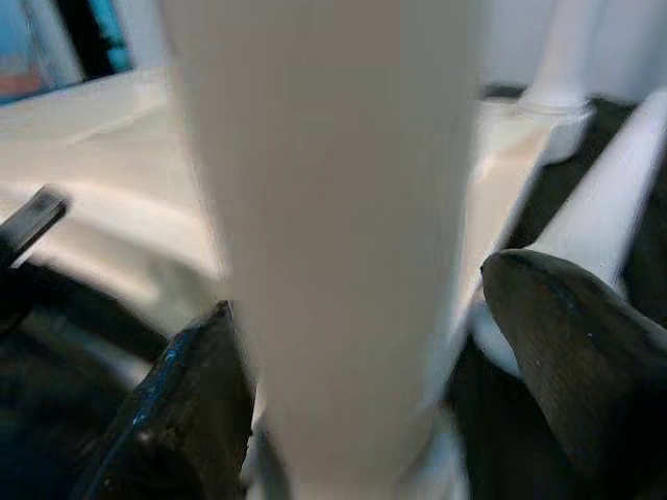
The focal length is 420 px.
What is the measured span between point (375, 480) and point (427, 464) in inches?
0.45

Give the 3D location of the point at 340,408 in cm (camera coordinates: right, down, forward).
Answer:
(0.1, 2.9, 7.3)

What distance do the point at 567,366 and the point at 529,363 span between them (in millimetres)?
10

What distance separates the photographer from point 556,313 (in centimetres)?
7.1

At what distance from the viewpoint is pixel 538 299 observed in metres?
0.076

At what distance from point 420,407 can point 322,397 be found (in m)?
0.021

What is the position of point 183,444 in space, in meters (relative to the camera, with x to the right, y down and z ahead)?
(-0.022, 0.028, 0.060)

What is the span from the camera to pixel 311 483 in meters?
0.084

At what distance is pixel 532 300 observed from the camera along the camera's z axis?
0.253 ft

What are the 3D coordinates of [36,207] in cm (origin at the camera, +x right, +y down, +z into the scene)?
(-11.1, -1.4, 15.4)

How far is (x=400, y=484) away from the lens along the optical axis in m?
0.086

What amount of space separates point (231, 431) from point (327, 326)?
2.6 cm

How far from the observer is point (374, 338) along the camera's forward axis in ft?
0.217

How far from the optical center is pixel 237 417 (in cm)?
7.3

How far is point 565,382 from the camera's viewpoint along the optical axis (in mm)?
65

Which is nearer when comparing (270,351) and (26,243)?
(270,351)

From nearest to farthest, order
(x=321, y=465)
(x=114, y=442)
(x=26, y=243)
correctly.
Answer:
(x=114, y=442) < (x=321, y=465) < (x=26, y=243)

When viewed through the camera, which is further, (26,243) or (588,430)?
(26,243)

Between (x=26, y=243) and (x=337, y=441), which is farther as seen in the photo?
(x=26, y=243)

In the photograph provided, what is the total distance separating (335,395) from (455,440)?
3.7 cm

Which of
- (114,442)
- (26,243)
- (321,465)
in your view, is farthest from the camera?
(26,243)

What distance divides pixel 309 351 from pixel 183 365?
0.067ft

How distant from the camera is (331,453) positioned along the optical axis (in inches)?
3.10
